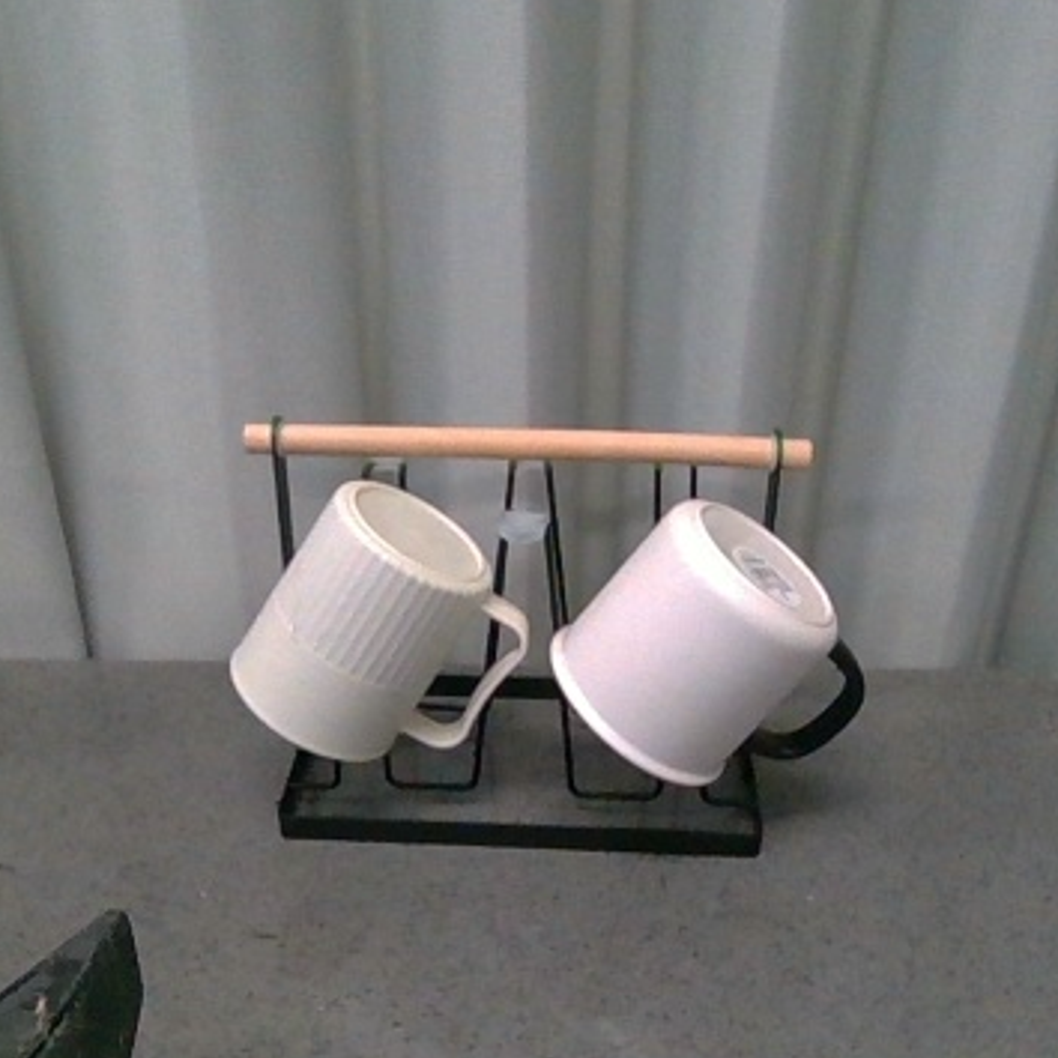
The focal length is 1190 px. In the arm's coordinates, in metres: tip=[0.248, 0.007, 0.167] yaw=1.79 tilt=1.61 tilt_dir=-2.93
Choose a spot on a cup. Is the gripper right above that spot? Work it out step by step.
Cup: at (381, 587)
Spot straight below the gripper: below the picture
Offset right in the picture ≈ -0.061 m
Offset up in the picture ≈ 0.356 m
Picture right, in the arm's axes = (cos(yaw), sin(yaw)) = (cos(1.79), sin(1.79)) = (-0.217, 0.976)
Picture up, in the arm's axes = (-sin(yaw), cos(yaw)) = (-0.976, -0.217)
Move = offset right * picture right + offset up * picture up = -0.061 * (-0.217, 0.976) + 0.356 * (-0.976, -0.217) = (-0.334, -0.137) m
New position = tip + move = (0.248, 0.007) + (-0.334, -0.137) = (-0.086, -0.130) m
Distance to move = sqrt((-0.334)^2 + (-0.137)^2) = 0.361 m
Lined up (within 0.02 m)? 0.361 >= 0.02, so no
